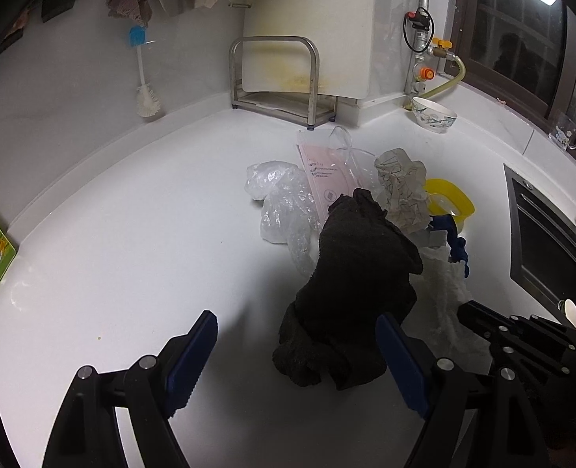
Is pixel 452,225 or is pixel 176,115 the farther one from the camera? Answer in a sentence.
My answer is pixel 176,115.
From the camera, how far is pixel 325,247? Tell me briefly.
About 5.8 inches from the camera.
please estimate depth for pixel 190,68
Tell me briefly.
Somewhere near 14.1 inches.
Seen from the camera, which is farther off, pixel 325,129 or pixel 307,389? Answer in a sentence.
Pixel 325,129 is the more distant one.
How far is pixel 307,389 from pixel 325,247? Tell me briefly.
Roughly 3.8 inches in a straight line.
How far into the scene is pixel 348,289, counting from the camera? Tell me briefly.
5.6 inches.
What's the straight distance from pixel 348,289 over to pixel 325,129? Tell me briefly.
Roughly 13.5 inches in a straight line.
What is the true 3D distance from pixel 176,115 to pixel 190,68? Tell me briefly.
approx 3.9 inches
